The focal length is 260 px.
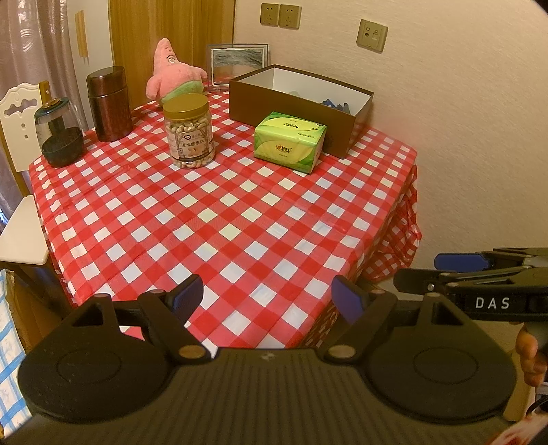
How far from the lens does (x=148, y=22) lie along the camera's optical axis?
1.799ft

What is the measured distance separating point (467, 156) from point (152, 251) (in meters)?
0.80

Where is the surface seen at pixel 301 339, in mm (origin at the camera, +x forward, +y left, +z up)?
(298, -44, -158)

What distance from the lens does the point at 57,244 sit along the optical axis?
33.8 cm

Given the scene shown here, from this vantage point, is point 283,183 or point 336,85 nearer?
point 283,183

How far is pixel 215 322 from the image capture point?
29.9 cm

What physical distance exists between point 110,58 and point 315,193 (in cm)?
72.2

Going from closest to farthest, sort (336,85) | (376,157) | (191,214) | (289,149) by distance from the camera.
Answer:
(191,214) → (289,149) → (376,157) → (336,85)

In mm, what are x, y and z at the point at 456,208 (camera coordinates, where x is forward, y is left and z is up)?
(647, -601, 25)

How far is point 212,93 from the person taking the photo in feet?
2.60

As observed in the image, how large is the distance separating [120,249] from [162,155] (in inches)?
10.34

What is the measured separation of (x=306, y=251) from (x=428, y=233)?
24.85 inches

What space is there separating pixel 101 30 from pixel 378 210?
37.50 inches

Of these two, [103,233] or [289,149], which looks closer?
[103,233]

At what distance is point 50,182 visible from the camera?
1.449ft

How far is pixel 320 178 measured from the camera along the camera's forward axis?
0.52 m

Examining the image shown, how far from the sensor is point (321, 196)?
0.48 meters

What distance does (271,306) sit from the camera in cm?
32.1

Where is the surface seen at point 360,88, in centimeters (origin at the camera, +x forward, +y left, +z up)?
(64.3, -27.0, 37.3)

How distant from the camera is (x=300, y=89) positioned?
29.36 inches

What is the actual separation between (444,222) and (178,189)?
2.621ft

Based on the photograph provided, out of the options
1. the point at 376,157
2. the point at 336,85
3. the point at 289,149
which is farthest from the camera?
the point at 336,85

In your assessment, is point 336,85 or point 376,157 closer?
point 376,157
